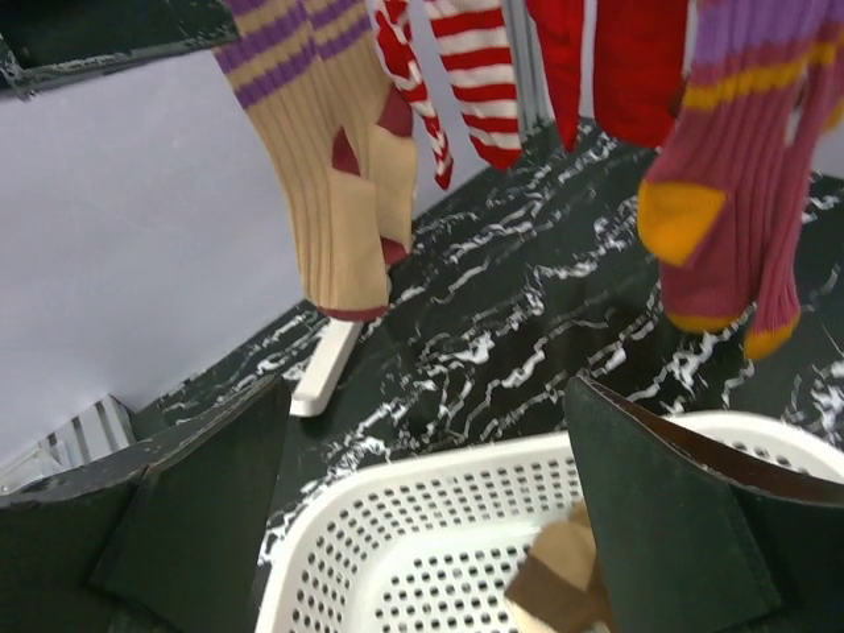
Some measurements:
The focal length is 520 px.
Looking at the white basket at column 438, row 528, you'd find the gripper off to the left in this shot.
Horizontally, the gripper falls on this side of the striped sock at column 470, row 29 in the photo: left
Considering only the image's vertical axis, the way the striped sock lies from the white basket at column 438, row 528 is up.
